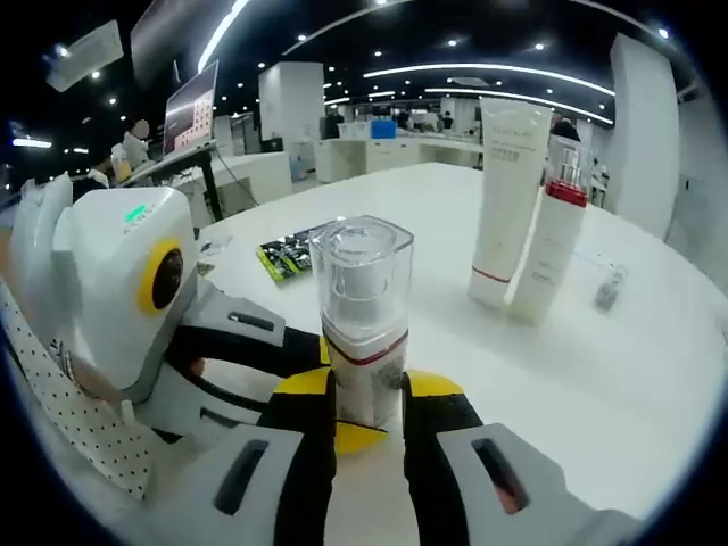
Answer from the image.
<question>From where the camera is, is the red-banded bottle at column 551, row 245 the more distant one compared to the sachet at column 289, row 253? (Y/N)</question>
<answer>N</answer>
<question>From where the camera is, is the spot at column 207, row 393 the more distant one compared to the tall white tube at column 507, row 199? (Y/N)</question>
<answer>N</answer>
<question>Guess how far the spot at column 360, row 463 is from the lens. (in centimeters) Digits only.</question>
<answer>11.3</answer>
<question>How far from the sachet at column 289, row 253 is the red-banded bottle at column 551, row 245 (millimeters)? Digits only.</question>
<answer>302</answer>
